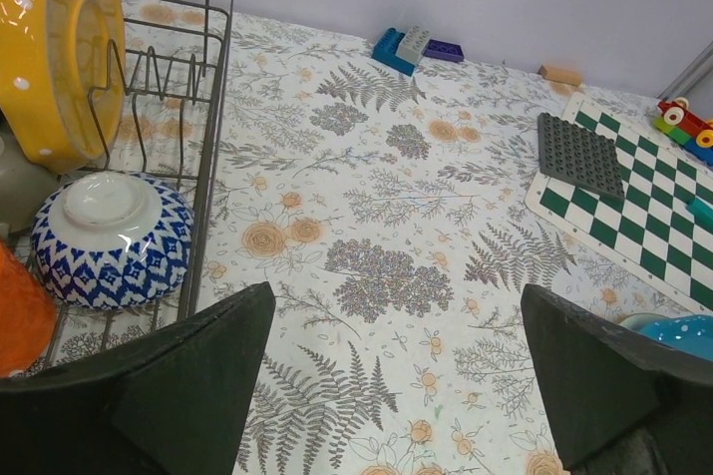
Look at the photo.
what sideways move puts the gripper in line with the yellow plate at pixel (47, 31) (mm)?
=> left: 219 mm
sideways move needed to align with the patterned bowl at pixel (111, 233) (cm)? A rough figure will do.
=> left: 19 cm
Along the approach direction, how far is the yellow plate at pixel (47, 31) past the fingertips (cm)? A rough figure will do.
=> approximately 19 cm
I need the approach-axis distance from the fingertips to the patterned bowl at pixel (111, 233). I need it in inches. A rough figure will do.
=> approximately 4 in
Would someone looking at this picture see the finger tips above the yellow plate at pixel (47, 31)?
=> no
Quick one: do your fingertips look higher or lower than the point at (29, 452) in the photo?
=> higher
